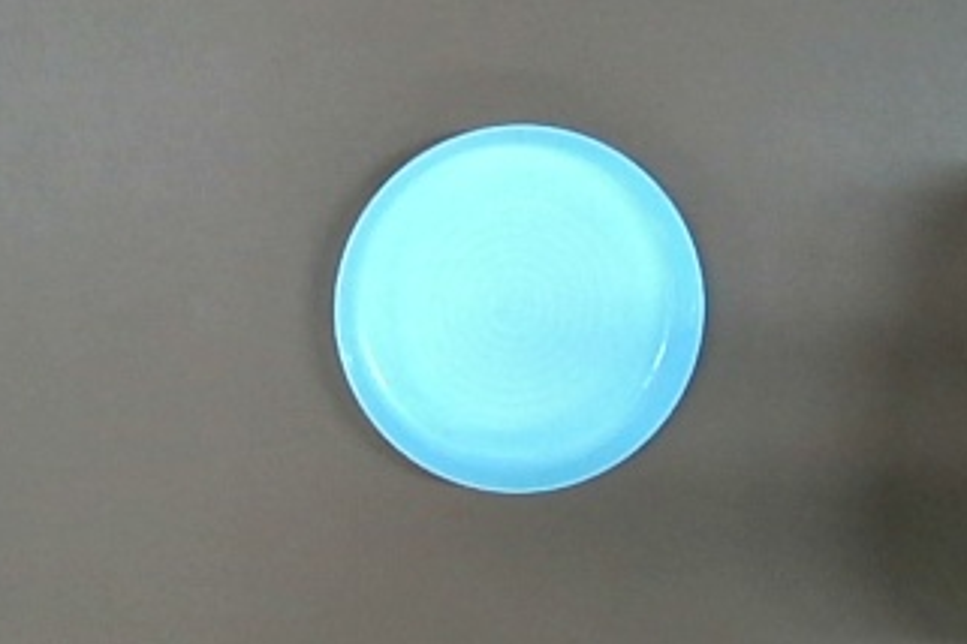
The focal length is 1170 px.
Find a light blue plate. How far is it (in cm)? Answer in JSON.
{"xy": [522, 290], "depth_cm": 60.2}
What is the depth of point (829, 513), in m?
0.616
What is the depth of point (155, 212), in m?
0.601
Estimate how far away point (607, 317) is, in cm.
60.3
